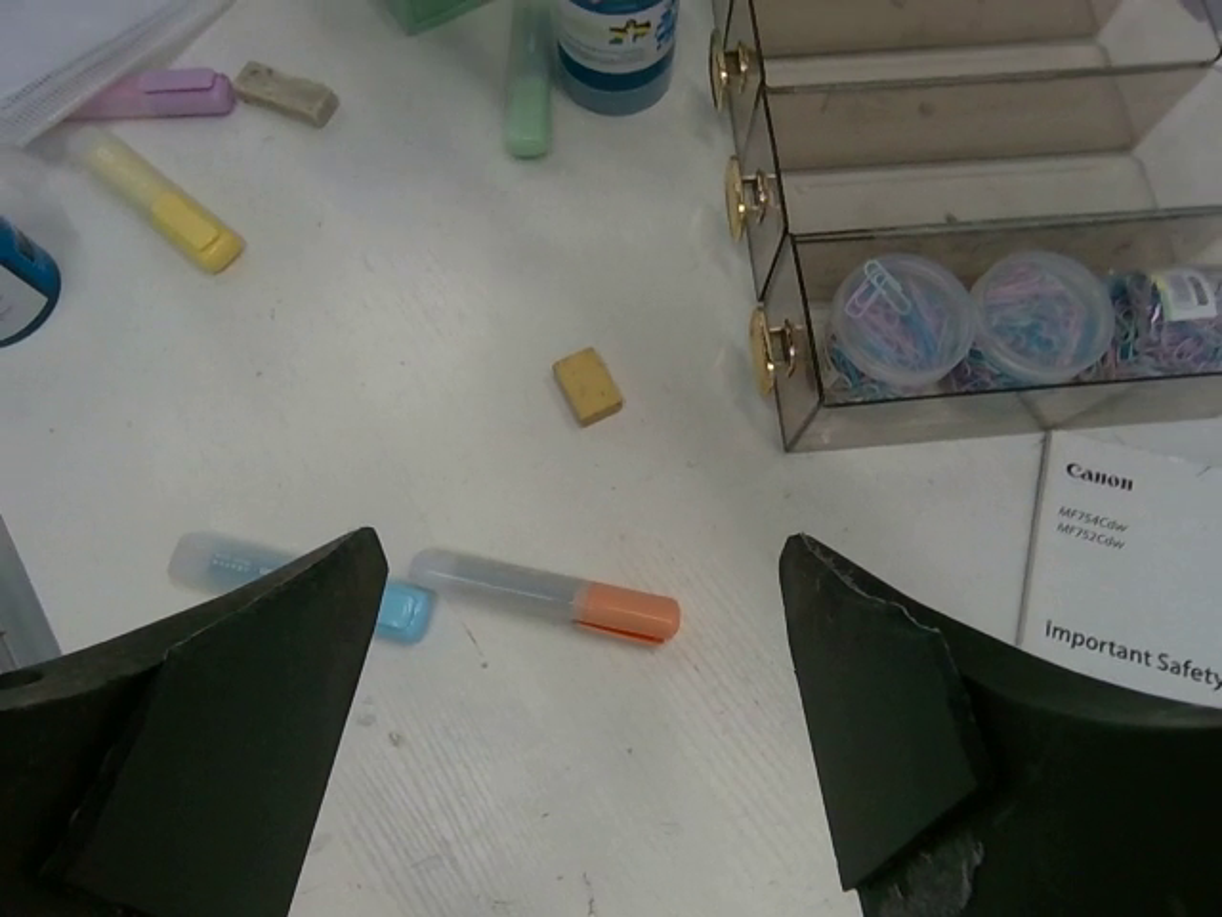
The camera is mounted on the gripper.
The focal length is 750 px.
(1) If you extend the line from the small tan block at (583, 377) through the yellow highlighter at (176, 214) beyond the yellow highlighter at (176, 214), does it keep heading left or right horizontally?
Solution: left
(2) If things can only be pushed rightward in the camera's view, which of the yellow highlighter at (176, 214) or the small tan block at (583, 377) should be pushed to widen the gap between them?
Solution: the small tan block
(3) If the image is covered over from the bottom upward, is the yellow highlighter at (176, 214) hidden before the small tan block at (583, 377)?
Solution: no
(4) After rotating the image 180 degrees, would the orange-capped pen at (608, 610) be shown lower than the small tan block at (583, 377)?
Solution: no
